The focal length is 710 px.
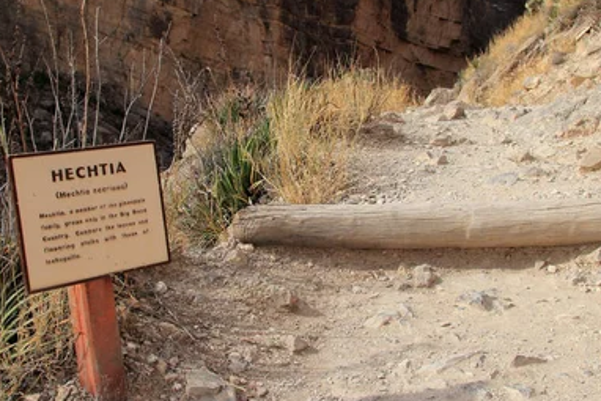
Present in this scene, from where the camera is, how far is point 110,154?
280 cm

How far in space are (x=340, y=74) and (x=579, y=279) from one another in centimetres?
554

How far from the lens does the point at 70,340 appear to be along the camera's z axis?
310 cm

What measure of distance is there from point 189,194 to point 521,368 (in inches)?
120

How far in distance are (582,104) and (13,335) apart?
5.89m

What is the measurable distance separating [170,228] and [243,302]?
41.3 inches

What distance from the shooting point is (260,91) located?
8.75 meters

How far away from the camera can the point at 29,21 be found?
53.2 feet

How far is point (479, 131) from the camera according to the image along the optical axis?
7873mm

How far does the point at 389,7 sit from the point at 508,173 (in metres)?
25.2

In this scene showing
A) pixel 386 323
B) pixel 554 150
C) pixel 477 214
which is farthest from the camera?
pixel 554 150

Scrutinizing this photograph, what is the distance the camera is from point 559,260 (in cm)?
456

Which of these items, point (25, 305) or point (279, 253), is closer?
point (25, 305)

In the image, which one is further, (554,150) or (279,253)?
(554,150)

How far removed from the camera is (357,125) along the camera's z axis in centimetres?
726

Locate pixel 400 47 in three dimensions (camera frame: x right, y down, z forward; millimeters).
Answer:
(4258, -6513, 30346)

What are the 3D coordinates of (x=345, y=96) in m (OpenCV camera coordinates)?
(0.48, -1.12, 7.64)

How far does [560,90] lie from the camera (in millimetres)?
8768

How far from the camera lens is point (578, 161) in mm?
5884

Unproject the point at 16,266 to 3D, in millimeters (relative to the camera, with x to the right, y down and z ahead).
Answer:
(-1356, 315, 3389)

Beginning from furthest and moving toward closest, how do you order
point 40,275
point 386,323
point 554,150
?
point 554,150, point 386,323, point 40,275

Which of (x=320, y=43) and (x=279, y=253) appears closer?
(x=279, y=253)

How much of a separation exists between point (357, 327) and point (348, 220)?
939 millimetres
